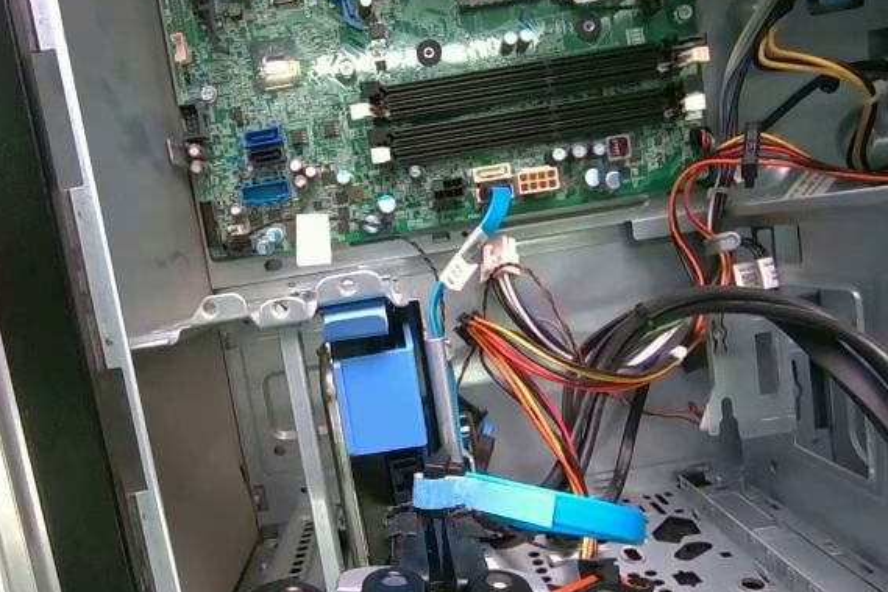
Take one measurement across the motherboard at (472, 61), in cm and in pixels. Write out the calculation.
Real size ≈ 25.4 cm
Opposite edges: (177, 98), (697, 33)
Apparent size = sqrt((697 - 177)^2 + (98 - 33)^2) = 524 px
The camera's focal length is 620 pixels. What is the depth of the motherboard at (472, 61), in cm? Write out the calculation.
Distance = focal length * real size / apparent size = 620 * 25.4 / 524 = 30.1 cm
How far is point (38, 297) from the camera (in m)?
0.148
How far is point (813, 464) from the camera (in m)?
0.260
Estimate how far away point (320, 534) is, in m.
0.176
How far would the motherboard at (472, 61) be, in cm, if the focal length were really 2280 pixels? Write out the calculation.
Distance = focal length * real size / apparent size = 2280 * 25.4 / 524 = 110.5 cm
